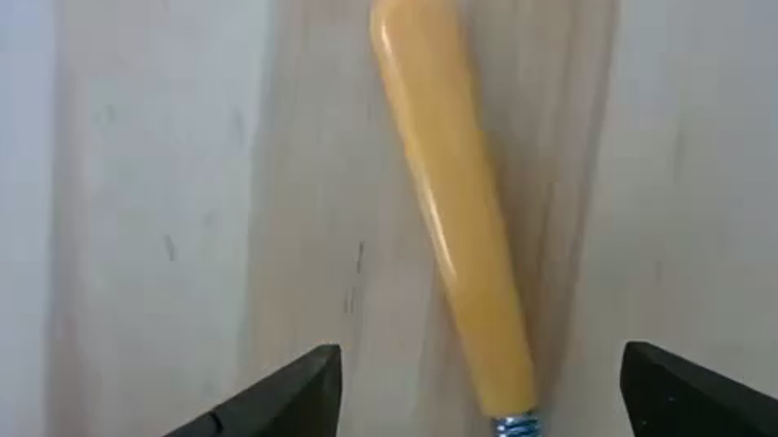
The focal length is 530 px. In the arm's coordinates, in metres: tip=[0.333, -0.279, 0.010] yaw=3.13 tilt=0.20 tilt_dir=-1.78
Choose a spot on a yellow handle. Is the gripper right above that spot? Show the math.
Yellow handle: pixel (418, 33)
Going straight down, the gripper lands at: (478, 350)
Error right in the image ≈ -0.013 m
Error up in the image ≈ 0.069 m
Image right, in the arm's axes = (cos(yaw), sin(yaw)) = (cos(3.13), sin(3.13)) = (-1.000, 0.012)
Image up, in the arm's axes = (-sin(yaw), cos(yaw)) = (-0.012, -1.000)
Move = error right · image right + error up · image up = -0.013 · (-1.000, 0.012) + 0.069 · (-0.012, -1.000) = (0.012, -0.069) m
Target = tip + move = (0.333, -0.279) + (0.012, -0.069) = (0.345, -0.348) m
Length of the move = √(0.012² + (-0.069)²) = 0.070 m
Lined up (within 0.02 m)? 0.070 ≥ 0.02, so no
